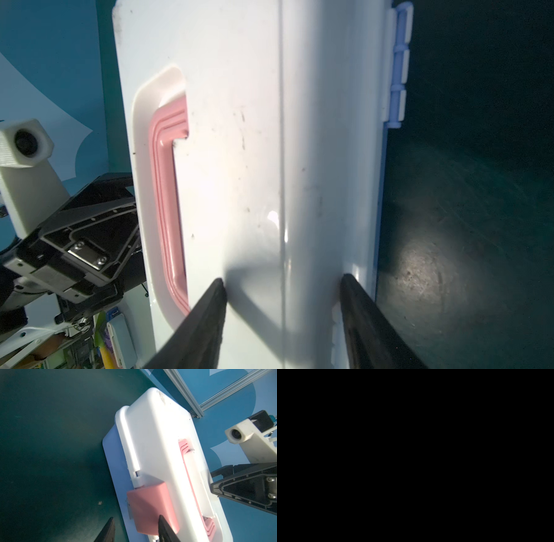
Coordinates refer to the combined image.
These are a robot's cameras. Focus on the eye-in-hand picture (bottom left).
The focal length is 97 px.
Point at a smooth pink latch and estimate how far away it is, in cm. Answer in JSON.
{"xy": [149, 504], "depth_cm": 9.5}
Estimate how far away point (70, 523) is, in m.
0.125
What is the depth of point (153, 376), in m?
0.406
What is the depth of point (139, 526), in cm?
10.5
